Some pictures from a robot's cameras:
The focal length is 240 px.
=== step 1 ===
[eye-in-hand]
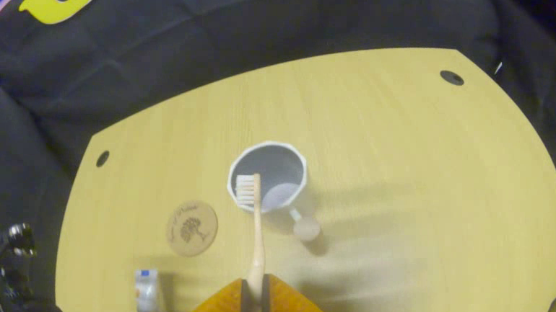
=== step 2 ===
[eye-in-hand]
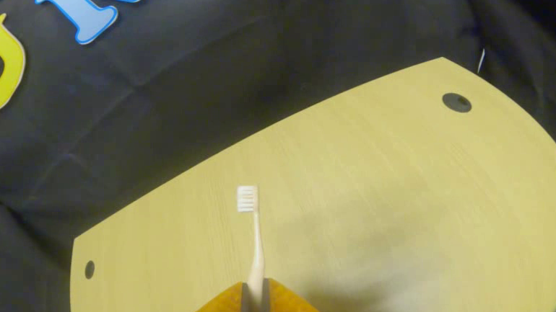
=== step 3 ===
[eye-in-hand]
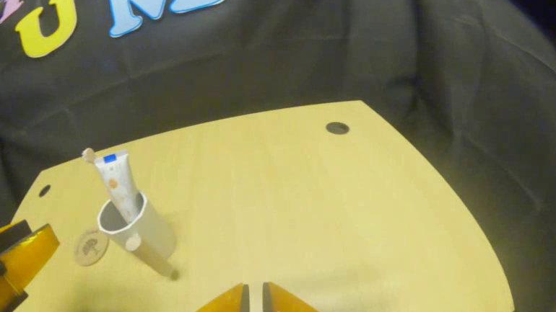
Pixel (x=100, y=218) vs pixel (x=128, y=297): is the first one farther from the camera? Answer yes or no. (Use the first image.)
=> yes
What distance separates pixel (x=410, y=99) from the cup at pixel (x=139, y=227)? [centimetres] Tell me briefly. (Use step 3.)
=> I'd say 83 cm.
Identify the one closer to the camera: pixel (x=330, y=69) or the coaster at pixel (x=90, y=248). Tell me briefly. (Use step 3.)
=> It looks like the coaster at pixel (x=90, y=248) is nearer.
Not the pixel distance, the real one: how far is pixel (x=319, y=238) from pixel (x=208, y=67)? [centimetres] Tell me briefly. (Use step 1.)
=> Roughly 58 cm in a straight line.
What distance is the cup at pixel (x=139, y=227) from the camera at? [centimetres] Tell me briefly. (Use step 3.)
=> Somewhere near 22 cm.
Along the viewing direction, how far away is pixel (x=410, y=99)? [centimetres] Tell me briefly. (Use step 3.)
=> I'd say 68 cm.
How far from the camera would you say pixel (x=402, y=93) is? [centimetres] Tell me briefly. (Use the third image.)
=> About 68 cm from the camera.
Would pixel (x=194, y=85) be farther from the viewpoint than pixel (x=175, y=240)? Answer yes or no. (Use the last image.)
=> yes
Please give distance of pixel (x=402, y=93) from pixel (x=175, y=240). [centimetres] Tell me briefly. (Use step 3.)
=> approx 79 cm
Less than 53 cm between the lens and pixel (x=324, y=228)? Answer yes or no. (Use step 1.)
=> yes
